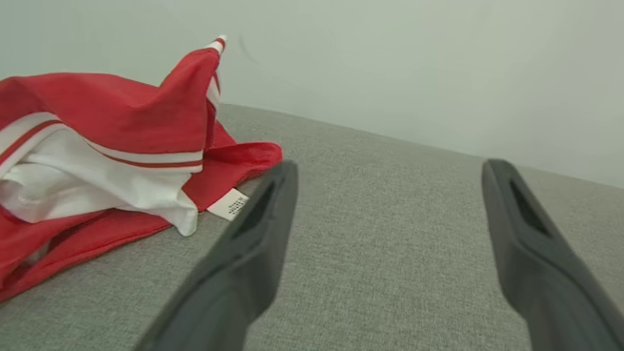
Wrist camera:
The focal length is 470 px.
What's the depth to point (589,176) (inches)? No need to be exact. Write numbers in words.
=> Twenty-three inches.
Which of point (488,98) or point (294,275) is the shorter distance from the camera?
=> Point (294,275).
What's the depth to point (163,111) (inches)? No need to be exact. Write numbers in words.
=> Ten inches.
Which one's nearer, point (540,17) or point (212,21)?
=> Point (540,17).
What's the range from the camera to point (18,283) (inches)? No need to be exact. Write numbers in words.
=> Ten inches.
